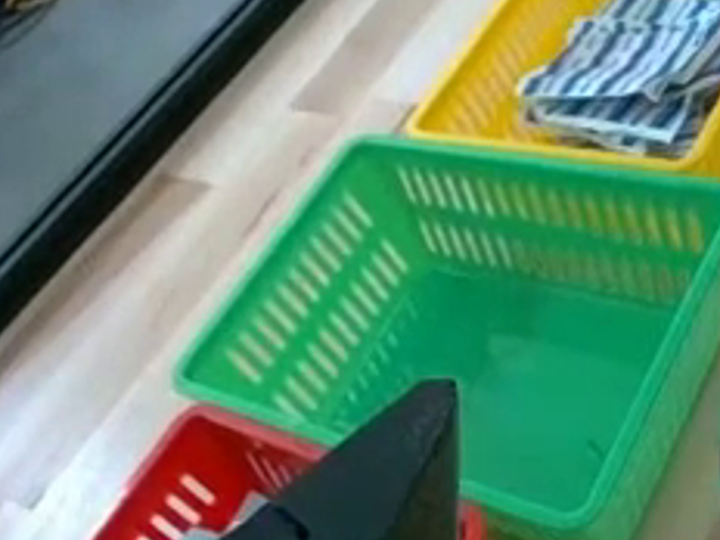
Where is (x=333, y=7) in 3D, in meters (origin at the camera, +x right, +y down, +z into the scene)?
(-0.013, -0.144, 0.556)

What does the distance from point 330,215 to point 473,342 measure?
2.65 inches

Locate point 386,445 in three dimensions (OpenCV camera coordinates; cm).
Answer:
(0.3, 1.5, 8.8)

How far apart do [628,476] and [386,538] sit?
187 mm

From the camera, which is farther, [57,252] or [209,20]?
[209,20]

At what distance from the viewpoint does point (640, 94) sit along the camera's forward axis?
352 millimetres

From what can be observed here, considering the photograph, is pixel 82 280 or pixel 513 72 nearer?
pixel 513 72

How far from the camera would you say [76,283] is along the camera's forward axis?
0.488 m

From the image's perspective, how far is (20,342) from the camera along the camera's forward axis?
475 millimetres

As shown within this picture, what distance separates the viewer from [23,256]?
1.607 ft

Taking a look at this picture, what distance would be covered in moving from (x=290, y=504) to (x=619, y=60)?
332 mm

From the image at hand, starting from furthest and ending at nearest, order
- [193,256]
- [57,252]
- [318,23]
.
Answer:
[318,23], [57,252], [193,256]

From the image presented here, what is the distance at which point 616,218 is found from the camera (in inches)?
12.13

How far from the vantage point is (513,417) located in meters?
0.327

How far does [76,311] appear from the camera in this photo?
473 mm

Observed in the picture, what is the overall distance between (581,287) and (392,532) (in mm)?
279

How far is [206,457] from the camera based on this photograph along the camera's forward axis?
314 millimetres

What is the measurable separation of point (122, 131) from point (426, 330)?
230 millimetres

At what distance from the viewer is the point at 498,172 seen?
328 millimetres

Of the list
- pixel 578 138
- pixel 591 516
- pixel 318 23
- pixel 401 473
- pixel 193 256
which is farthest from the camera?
pixel 318 23

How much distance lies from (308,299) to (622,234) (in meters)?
0.111

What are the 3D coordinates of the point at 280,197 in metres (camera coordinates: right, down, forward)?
(-0.034, -0.033, 0.464)

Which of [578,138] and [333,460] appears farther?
[578,138]
